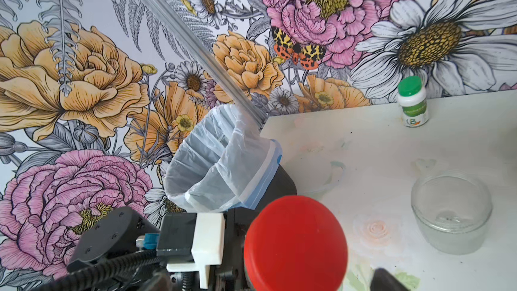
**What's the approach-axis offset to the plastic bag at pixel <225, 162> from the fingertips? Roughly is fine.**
25 centimeters.

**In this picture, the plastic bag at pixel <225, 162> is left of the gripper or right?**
Left.

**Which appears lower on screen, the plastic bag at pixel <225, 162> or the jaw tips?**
The jaw tips.

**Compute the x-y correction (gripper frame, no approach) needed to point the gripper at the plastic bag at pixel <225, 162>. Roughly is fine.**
Left by 8 centimeters; down by 7 centimeters.

